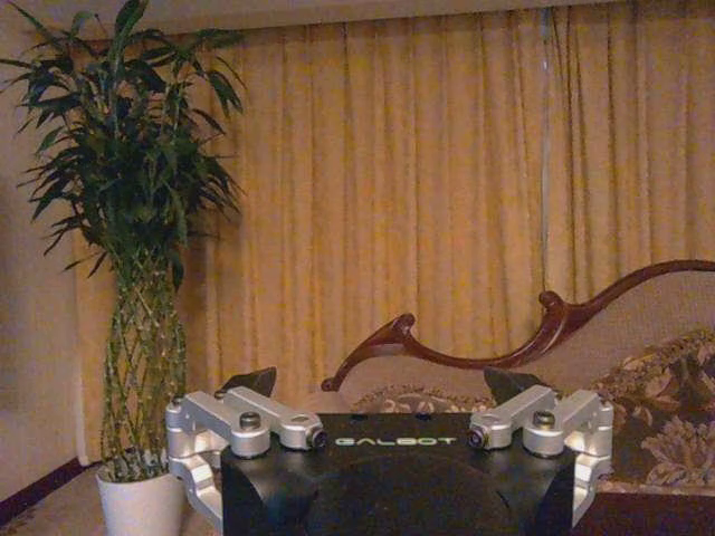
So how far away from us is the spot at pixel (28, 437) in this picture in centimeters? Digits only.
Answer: 210
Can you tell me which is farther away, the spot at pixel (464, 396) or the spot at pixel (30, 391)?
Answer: spot at pixel (30, 391)
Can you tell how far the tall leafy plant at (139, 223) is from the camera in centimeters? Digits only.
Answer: 164
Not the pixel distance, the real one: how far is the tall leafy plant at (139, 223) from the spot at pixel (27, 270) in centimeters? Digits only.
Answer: 94
